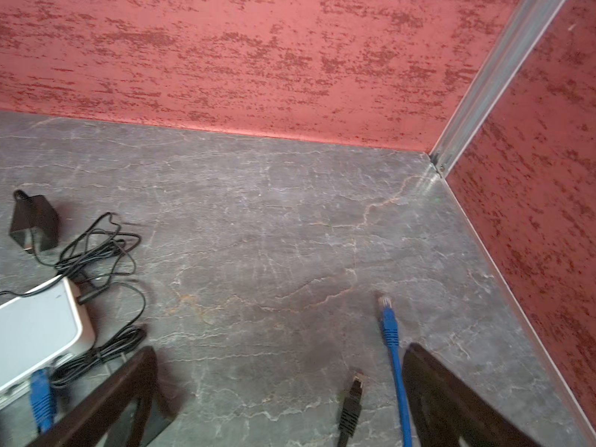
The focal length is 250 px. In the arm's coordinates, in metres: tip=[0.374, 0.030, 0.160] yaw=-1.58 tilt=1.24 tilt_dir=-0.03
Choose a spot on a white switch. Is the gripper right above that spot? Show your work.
White switch: at (0, 340)
Spot straight below the gripper: (266, 422)
Error right in the image ≈ -0.207 m
Error up in the image ≈ 0.044 m
Image right, in the arm's axes = (cos(yaw), sin(yaw)) = (cos(-1.58), sin(-1.58)) = (-0.009, -1.000)
Image up, in the arm's axes = (-sin(yaw), cos(yaw)) = (1.000, -0.009)
Move = error right × image right + error up × image up = -0.207 × (-0.009, -1.000) + 0.044 × (1.000, -0.009) = (0.046, 0.207) m
New position = tip + move = (0.374, 0.030) + (0.046, 0.207) = (0.420, 0.237) m
Length of the move = √(0.046² + 0.207²) = 0.212 m
Lined up (within 0.02 m)? 0.212 ≥ 0.02, so no
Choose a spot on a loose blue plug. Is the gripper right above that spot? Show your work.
Loose blue plug: at (387, 313)
Spot straight below the gripper: (266, 422)
Error right in the image ≈ 0.117 m
Error up in the image ≈ 0.077 m
Image right, in the arm's axes = (cos(yaw), sin(yaw)) = (cos(-1.58), sin(-1.58)) = (-0.009, -1.000)
Image up, in the arm's axes = (-sin(yaw), cos(yaw)) = (1.000, -0.009)
Move = error right × image right + error up × image up = 0.117 × (-0.009, -1.000) + 0.077 × (1.000, -0.009) = (0.076, -0.118) m
New position = tip + move = (0.374, 0.030) + (0.076, -0.118) = (0.450, -0.088) m
Length of the move = √(0.076² + (-0.118)²) = 0.140 m
Lined up (within 0.02 m)? 0.140 ≥ 0.02, so no
